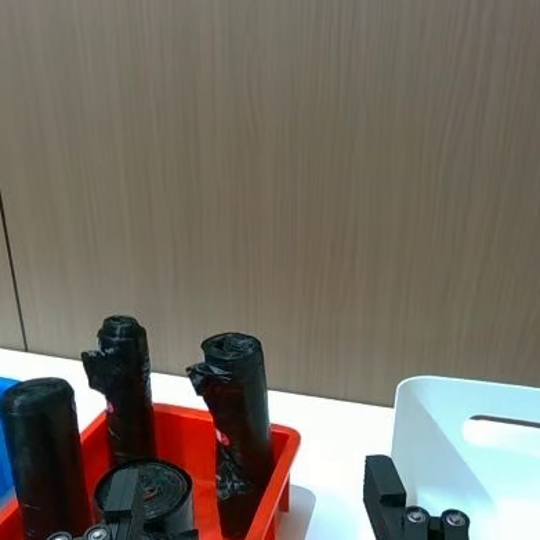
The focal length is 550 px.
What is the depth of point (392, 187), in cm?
52.9
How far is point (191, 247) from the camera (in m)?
0.622
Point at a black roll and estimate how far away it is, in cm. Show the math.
Location: (39, 415)
Endpoints: (17, 495), (84, 485)
Size in pixels = √((84 - 17)² + (495 - 485)²) = 68 px
True size ≈ 4.1 cm
Depth = focal length × true size / size in pixels = 550 × 4.1 / 68 = 33.2 cm
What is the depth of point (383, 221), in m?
0.544
